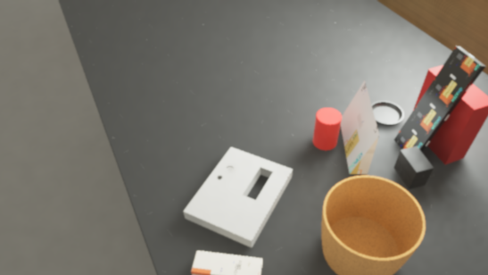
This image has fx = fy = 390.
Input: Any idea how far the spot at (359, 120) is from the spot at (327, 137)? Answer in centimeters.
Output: 6.9 cm
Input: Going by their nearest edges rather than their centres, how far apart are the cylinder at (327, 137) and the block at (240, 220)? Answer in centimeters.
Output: 9.1 cm
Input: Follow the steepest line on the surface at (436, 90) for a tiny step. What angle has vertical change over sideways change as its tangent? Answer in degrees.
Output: 72°
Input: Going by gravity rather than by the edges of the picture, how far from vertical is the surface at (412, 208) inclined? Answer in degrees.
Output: 3°
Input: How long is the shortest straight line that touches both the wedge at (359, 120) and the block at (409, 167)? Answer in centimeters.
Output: 5.3 cm
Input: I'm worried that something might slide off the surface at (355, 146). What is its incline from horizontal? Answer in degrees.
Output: 72°
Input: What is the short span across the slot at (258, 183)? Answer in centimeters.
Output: 2.6 cm
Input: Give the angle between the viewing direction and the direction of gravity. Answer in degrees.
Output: 45°
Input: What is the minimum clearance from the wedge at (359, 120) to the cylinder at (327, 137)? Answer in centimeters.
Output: 1.4 cm
